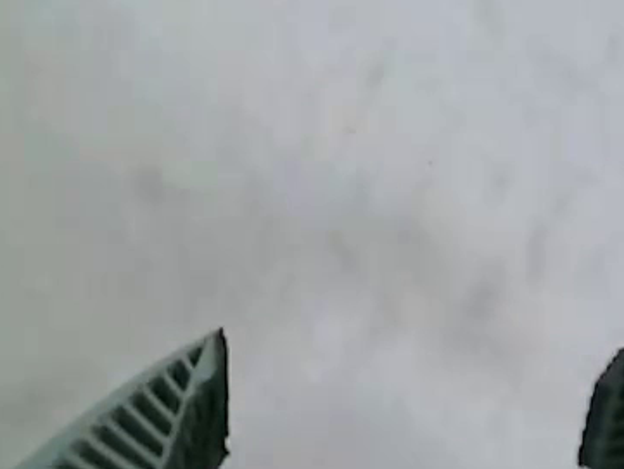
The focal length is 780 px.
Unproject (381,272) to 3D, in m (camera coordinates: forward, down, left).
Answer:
(0.160, 0.008, -0.014)

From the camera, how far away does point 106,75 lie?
16.7 centimetres

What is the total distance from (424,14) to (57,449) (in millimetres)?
114

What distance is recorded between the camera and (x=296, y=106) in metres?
0.164

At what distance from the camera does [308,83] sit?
6.47 inches

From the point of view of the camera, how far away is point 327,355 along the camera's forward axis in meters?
0.159

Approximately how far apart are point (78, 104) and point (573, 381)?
11.7 cm

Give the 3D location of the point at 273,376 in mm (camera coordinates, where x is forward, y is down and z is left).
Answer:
(160, 29, 8)

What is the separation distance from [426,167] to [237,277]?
4.5 centimetres

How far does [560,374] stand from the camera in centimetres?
15.7

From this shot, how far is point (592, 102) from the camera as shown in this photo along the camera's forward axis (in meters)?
0.161

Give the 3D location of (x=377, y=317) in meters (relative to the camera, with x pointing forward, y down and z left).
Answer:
(0.160, 0.017, -0.013)

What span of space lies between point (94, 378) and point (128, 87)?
0.203ft

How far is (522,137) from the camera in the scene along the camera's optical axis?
16.1 cm

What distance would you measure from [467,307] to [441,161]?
1.18 inches

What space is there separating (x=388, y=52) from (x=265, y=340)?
6.5 centimetres

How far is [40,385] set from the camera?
161 millimetres

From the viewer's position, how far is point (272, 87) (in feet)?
0.540
